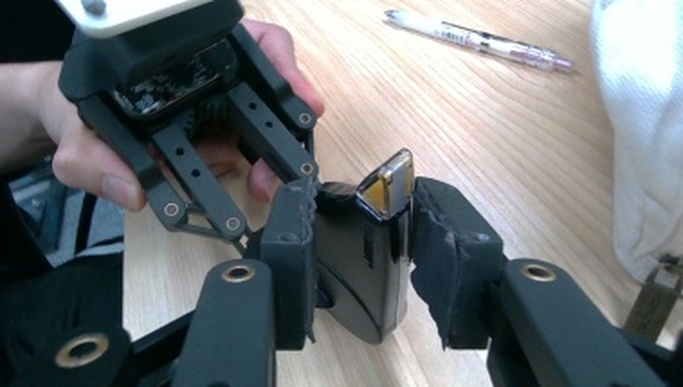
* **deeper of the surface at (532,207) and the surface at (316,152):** surface at (316,152)
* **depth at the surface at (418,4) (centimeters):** 32
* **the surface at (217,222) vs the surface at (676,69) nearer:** surface at (676,69)
